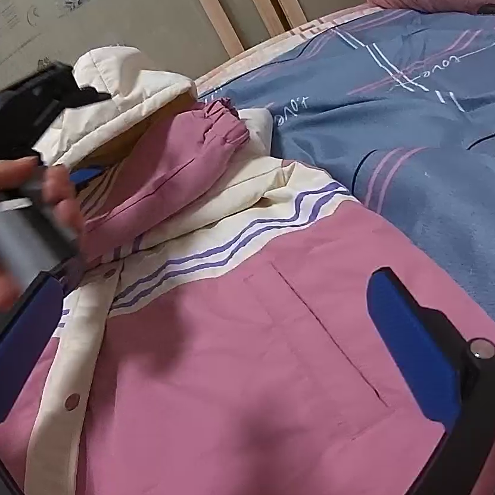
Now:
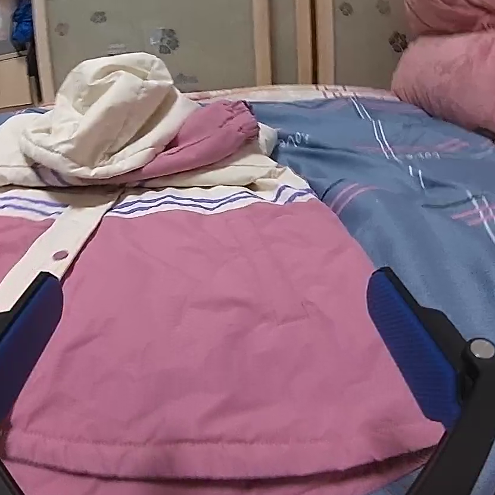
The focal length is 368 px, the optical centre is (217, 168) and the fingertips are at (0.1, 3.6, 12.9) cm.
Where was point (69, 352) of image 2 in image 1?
out of view
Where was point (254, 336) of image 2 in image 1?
[327, 466]
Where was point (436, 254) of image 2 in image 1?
out of view
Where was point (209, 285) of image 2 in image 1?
[250, 407]
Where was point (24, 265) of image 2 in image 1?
[42, 423]
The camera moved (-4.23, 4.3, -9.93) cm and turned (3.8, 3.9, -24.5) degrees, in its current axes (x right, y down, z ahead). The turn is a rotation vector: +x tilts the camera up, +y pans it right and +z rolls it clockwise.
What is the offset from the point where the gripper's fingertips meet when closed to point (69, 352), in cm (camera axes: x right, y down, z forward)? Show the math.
Same point in image 1: out of view, so can't triangulate
Depth ≈ 19.6 cm
Right of the camera ≈ -9.2 cm
Down from the camera ≈ 11.5 cm
From the fingertips = (right, down, depth) - fingertips = (-9.2, 11.5, 19.6) - (0.1, 3.6, 12.9) = (-9.3, 7.9, 6.7) cm
Between the fingers? no
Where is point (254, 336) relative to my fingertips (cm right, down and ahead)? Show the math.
Same point in image 1: (327, 466)
Lens distortion: too large to triangulate
Depth ≈ 20.6 cm
Right of the camera ≈ 2.3 cm
Down from the camera ≈ 10.2 cm
From the fingertips = (right, down, depth) - fingertips = (2.3, 10.2, 20.6) - (0.1, 3.6, 12.9) = (2.2, 6.6, 7.7) cm
Between the fingers? no
